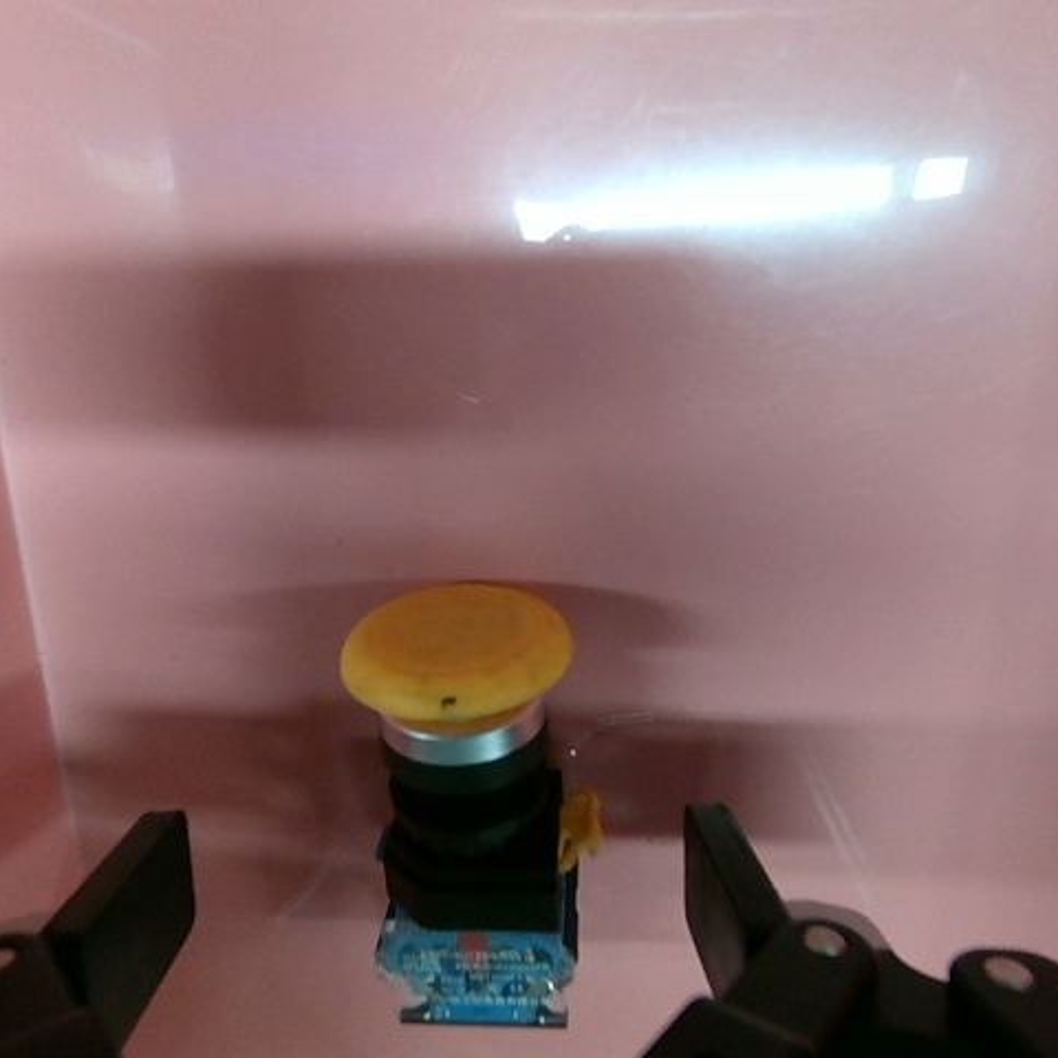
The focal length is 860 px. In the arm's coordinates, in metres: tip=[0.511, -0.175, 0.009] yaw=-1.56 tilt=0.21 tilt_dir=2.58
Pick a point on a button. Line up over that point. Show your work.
Button: pixel (468, 763)
Going straight down, the gripper lands at: (440, 842)
Gap right in the image ≈ 0.007 m
Gap up in the image ≈ 0.025 m
Image right, in the arm's axes = (cos(yaw), sin(yaw)) = (cos(-1.56), sin(-1.56)) = (0.011, -1.000)
Image up, in the arm's axes = (-sin(yaw), cos(yaw)) = (1.000, 0.011)
Move = gap right · image right + gap up · image up = 0.007 · (0.011, -1.000) + 0.025 · (1.000, 0.011) = (0.025, -0.007) m
Goal = tip + move = (0.511, -0.175) + (0.025, -0.007) = (0.536, -0.182) m
Length of the move = √(0.025² + (-0.007)²) = 0.026 m
Lined up already (within 0.02 m)? 0.026 ≥ 0.02, so no
